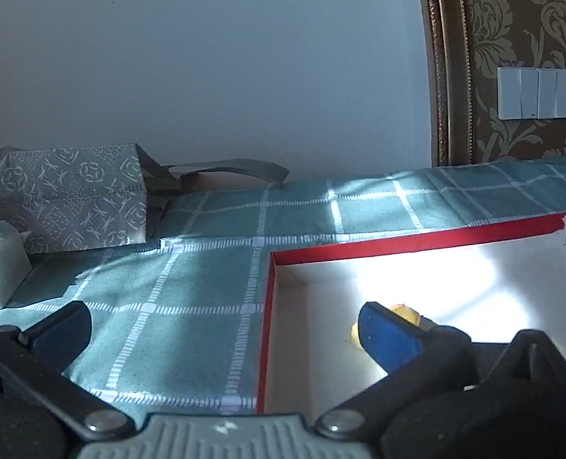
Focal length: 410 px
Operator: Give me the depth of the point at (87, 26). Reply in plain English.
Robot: The point at (87, 26) sits 610 mm from the camera.
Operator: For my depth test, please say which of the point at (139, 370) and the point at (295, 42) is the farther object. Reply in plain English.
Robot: Between the point at (139, 370) and the point at (295, 42), the more distant from the lens is the point at (295, 42).
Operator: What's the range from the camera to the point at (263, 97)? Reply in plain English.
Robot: Looking through the camera, the point at (263, 97) is about 672 mm away.
